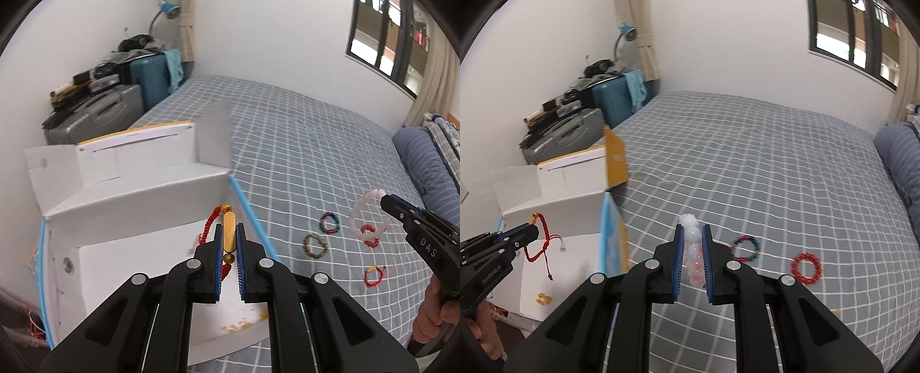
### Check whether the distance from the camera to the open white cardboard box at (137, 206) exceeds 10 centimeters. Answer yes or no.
yes

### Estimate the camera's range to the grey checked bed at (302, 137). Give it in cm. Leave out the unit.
66.9

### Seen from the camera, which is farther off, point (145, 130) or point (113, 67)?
point (113, 67)

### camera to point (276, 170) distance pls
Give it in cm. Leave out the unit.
49.9

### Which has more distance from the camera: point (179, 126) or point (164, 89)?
point (164, 89)

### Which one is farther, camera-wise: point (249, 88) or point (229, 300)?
point (249, 88)

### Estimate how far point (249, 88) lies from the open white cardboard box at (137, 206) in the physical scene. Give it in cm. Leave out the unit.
92.7

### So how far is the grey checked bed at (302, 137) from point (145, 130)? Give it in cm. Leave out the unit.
58.7

